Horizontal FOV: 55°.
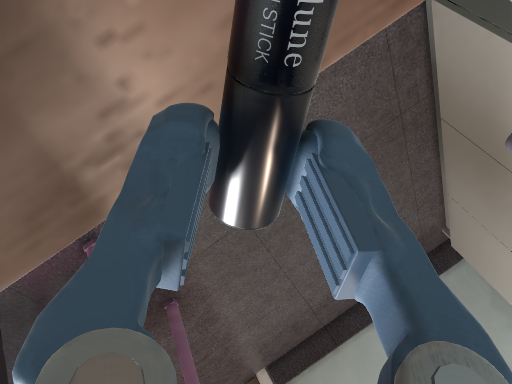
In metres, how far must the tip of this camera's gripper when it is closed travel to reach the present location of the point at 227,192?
0.013

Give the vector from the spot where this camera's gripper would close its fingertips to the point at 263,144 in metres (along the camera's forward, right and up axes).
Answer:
(-0.017, 0.002, 0.000)

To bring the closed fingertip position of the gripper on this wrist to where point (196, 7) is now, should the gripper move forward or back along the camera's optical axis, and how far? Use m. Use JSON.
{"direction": "forward", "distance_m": 0.050}

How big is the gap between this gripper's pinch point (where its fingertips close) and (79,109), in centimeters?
8.6

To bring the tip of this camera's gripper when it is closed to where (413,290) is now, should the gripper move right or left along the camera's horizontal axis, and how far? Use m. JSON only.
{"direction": "right", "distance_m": 0.029}

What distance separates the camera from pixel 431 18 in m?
1.328

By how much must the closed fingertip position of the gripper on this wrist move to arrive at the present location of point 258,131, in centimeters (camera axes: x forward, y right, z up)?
(-1.9, 0.1, 0.2)

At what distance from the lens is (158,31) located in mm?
172

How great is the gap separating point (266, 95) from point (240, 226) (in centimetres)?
3.7

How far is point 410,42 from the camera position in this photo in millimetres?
1377

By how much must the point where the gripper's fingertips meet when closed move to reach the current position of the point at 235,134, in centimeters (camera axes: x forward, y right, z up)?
(-1.6, -0.4, 0.2)

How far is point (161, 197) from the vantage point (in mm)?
92

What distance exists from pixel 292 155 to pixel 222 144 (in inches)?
0.64

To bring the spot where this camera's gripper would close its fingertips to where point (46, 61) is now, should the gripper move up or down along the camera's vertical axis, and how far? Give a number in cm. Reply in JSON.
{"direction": "up", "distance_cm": 3.3}

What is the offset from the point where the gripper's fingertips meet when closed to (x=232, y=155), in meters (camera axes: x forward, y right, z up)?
(-0.013, -0.005, -0.002)

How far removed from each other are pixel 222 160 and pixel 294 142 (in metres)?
0.017

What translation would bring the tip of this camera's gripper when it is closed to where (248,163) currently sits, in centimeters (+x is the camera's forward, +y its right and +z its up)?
(-1.3, -0.1, -0.4)

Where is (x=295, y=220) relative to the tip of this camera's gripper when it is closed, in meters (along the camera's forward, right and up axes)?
(1.554, 0.136, -0.108)

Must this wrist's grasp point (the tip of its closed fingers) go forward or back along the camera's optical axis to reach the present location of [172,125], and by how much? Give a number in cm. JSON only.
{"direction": "back", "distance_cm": 1.8}

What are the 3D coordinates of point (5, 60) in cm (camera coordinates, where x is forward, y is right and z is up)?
(15.5, -7.9, 4.2)
